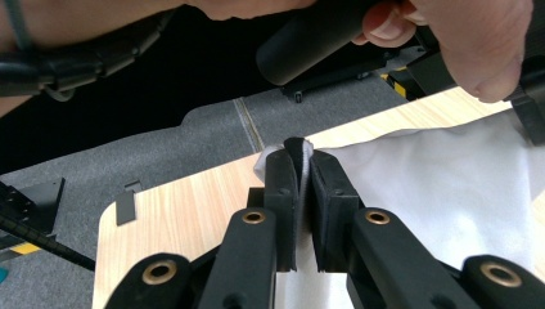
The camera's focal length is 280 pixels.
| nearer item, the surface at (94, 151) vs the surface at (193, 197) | the surface at (193, 197) |
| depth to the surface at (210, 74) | 1.20 m |
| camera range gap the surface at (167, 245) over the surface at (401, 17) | 0.17 m |
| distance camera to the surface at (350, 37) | 0.13 m |
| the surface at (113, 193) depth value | 1.23 m |
